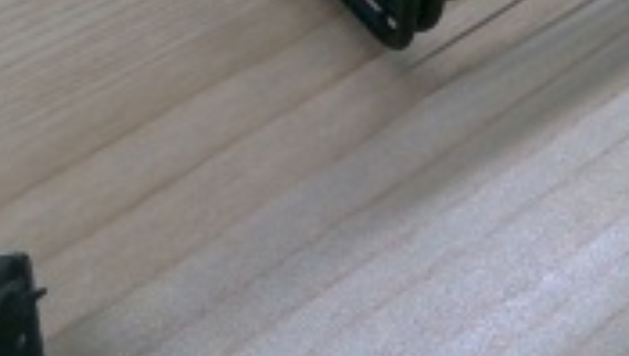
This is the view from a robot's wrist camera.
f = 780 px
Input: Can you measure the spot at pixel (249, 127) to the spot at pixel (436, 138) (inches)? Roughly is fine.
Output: About 1 in.
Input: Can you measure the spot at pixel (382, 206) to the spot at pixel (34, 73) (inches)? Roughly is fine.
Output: About 2 in.
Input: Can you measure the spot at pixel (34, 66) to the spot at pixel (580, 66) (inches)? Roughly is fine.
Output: About 3 in.
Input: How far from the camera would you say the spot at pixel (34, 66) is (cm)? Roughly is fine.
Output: About 13 cm.
